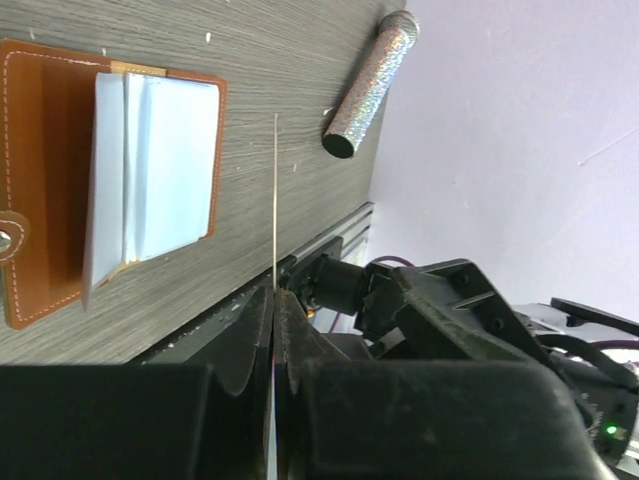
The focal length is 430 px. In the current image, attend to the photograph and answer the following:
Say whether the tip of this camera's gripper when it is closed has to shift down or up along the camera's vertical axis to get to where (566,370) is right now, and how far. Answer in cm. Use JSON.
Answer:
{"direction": "down", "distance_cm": 6.7}

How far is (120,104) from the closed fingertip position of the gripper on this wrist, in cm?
11.6

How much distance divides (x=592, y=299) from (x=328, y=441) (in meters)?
0.83

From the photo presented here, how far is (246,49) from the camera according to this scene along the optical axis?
0.29 metres

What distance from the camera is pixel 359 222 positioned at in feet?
2.49

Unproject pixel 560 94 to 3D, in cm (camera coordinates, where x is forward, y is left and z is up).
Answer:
(67.5, -35.7, 21.7)

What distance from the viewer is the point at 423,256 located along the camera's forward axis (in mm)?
813

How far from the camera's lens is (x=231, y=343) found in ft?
0.30

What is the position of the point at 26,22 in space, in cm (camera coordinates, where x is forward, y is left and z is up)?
(14.7, 10.7, 8.0)

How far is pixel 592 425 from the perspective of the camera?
0.23m

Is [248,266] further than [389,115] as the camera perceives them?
No

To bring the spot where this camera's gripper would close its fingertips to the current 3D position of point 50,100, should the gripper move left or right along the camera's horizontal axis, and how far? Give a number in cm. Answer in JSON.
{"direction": "left", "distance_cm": 7.9}

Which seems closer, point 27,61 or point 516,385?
point 516,385

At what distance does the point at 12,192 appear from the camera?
5.46 inches

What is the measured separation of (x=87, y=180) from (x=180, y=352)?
174 millimetres

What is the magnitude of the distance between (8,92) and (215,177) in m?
0.15

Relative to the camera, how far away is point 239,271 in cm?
36.6

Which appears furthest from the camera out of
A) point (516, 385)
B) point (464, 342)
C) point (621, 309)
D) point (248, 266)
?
point (621, 309)

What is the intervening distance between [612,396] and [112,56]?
34.6cm

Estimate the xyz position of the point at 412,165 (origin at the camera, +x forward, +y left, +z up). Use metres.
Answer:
(0.774, -0.161, 0.130)

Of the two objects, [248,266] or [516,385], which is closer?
[516,385]

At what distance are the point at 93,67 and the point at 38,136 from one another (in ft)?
0.12

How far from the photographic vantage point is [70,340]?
204 mm

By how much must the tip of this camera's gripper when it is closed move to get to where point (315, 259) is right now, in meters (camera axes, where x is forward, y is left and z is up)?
(0.378, -0.011, -0.005)

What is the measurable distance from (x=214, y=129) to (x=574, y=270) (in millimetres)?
681

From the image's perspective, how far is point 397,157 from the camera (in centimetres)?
77.9

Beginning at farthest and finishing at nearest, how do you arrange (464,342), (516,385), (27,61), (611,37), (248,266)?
(611,37) > (248,266) > (464,342) > (27,61) > (516,385)
